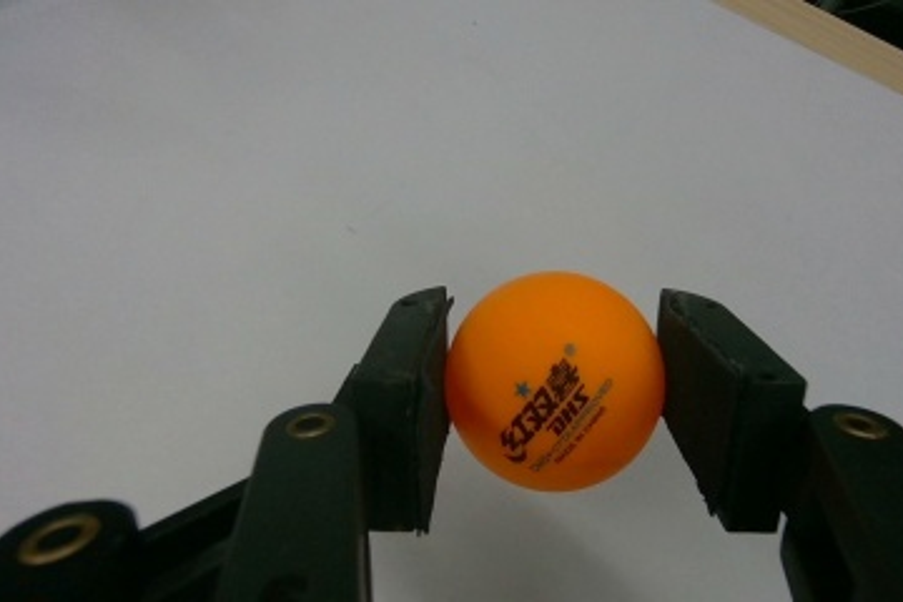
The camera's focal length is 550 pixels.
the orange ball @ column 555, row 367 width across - 0.035 m
